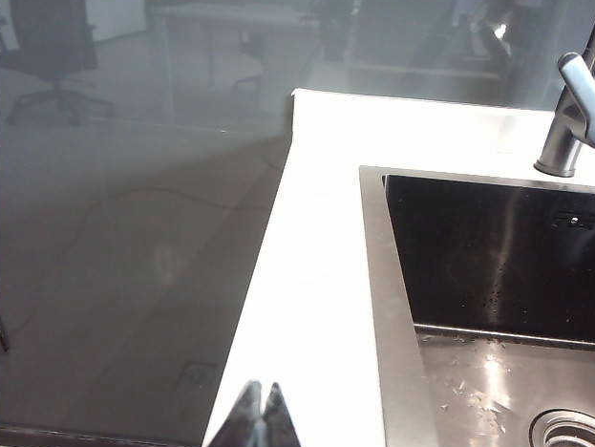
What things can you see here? A white counter, a metal sink with a drain, a faucet, a dark glossy surface with reflections, and the tips of a gripper.
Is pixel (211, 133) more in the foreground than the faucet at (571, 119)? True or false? False
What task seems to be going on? Unclear, perhaps something at the sink.
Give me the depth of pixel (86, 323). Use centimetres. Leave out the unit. 80.0
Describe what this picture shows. A gripper points over a white counter with a wet metal sink and a faucet on the right, while a dark glossy surface on the left reflects an office chair and other furniture.
